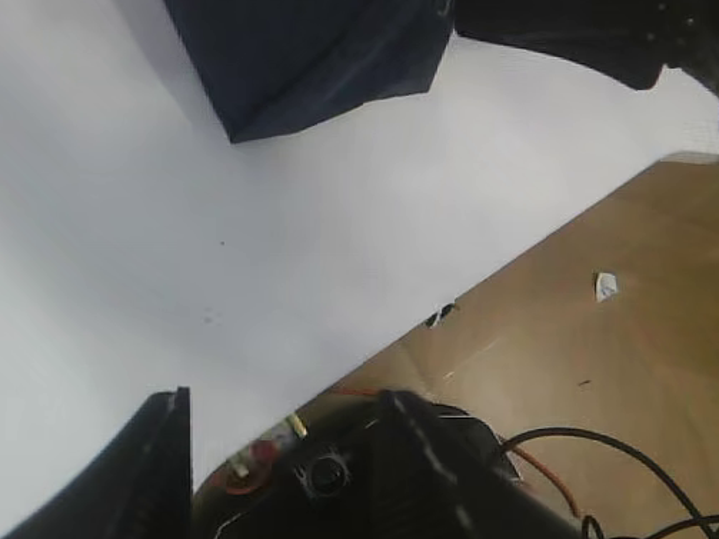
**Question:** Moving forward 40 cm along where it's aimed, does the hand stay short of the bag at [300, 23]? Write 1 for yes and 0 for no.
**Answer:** 0

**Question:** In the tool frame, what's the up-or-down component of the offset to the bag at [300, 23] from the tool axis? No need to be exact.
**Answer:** Approximately 6 cm up.

